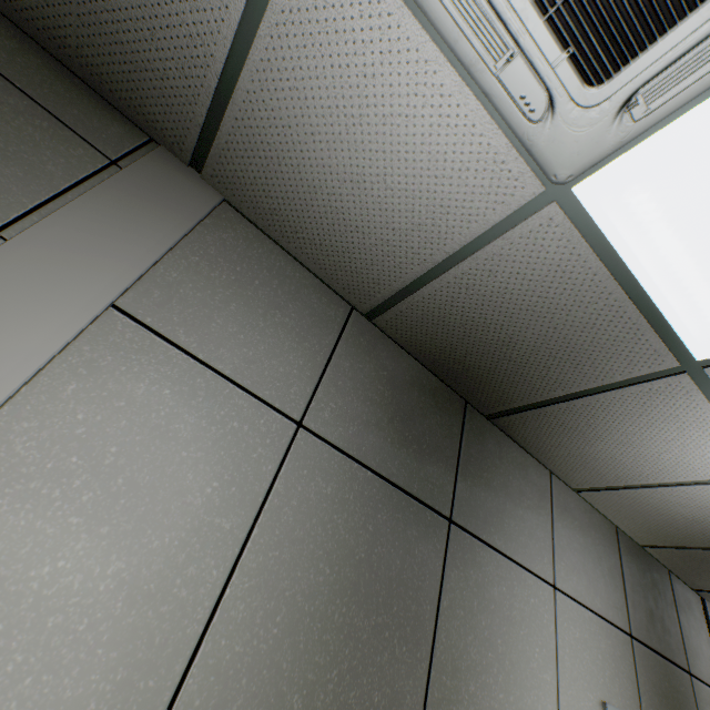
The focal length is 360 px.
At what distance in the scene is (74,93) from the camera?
132cm

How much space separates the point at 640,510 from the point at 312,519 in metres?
2.46

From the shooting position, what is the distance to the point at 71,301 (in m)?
1.06

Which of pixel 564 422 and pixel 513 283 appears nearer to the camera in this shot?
pixel 513 283

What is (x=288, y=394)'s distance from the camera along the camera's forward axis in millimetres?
1435

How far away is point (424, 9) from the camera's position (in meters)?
0.89

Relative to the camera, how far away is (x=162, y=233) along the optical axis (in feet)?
4.31

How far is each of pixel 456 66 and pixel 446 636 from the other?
205 centimetres

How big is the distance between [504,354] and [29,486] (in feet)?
5.89

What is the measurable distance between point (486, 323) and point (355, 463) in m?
0.86

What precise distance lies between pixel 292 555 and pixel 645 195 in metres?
1.61

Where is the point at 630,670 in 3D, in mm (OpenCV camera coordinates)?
(1718, 1967, 2213)

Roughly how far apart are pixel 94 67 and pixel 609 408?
2.64 m

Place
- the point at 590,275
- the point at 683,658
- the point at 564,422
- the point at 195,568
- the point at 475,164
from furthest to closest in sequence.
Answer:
the point at 683,658 > the point at 564,422 > the point at 590,275 > the point at 475,164 > the point at 195,568

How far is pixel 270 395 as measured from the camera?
54.4 inches

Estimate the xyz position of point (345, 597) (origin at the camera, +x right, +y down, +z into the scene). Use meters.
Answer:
(-0.03, 0.88, 1.29)

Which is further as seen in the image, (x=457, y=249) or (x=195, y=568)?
(x=457, y=249)

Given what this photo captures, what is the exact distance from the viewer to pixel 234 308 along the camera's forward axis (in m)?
1.42

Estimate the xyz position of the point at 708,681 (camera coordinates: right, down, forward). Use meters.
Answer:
(2.79, 2.58, 2.80)

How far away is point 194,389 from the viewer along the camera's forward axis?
1.22 m

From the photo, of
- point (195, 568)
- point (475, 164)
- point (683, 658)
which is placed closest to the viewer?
point (195, 568)

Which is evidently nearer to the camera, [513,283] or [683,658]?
[513,283]

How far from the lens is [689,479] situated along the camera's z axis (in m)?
2.03
